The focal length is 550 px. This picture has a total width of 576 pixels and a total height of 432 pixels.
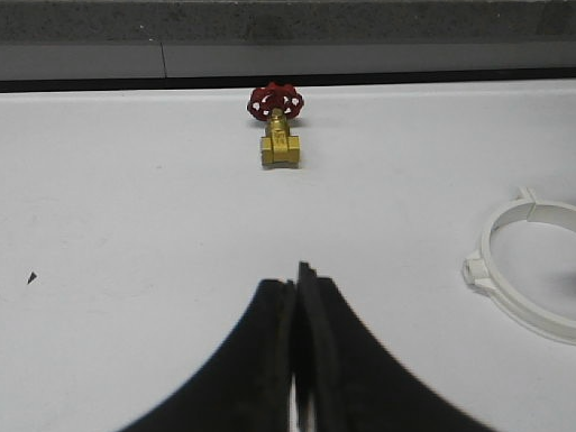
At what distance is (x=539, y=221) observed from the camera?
0.45m

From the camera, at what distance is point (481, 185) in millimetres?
476

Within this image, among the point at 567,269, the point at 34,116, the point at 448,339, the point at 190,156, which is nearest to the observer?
the point at 448,339

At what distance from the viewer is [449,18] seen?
510mm

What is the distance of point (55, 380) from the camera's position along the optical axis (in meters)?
0.35

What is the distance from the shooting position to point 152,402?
0.34 metres

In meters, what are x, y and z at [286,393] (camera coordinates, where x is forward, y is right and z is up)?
(0.083, 0.000, -0.026)

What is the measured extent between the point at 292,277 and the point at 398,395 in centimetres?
33.1

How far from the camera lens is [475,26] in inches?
20.43

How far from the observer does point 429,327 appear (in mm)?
380

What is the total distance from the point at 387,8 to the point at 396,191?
0.570 feet

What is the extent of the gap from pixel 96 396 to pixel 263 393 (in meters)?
0.30

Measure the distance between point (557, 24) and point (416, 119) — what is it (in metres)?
0.17

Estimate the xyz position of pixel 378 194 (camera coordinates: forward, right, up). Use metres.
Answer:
(0.466, 0.077, 0.018)

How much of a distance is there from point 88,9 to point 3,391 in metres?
0.32

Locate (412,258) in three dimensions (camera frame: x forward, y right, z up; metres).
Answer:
(0.420, 0.095, -0.032)

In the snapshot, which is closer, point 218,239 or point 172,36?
point 218,239

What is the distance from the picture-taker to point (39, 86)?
558 millimetres

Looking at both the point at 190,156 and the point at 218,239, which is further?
the point at 190,156

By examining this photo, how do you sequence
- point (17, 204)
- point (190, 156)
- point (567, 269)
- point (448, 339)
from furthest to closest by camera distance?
point (190, 156) → point (17, 204) → point (567, 269) → point (448, 339)

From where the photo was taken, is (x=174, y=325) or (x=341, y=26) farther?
(x=341, y=26)

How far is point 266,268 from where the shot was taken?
0.41 m

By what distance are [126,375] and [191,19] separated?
0.32m
